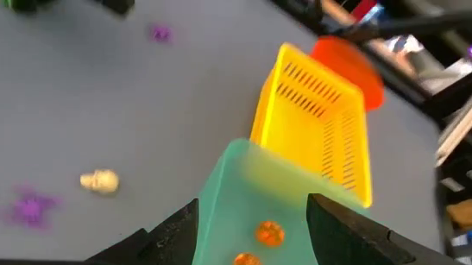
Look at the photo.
Which of the cream skull and the teal bin is at the greater distance from the camera?
(a) the cream skull
(b) the teal bin
Answer:
(b) the teal bin
Grasp planning: width of the cream skull?
Answer:
0.016 metres
What length does the cream skull have?
(a) 0.026 metres
(b) 0.012 metres
Answer:
(a) 0.026 metres
Pick the nearer of the purple trinket and the orange bowl.
(a) the orange bowl
(b) the purple trinket
Answer:
(b) the purple trinket
From where this photo was taken, how far away is the yellow basket?
(a) 0.193 metres
(b) 0.346 metres
(c) 0.107 metres
(d) 0.621 metres
Answer:
(b) 0.346 metres
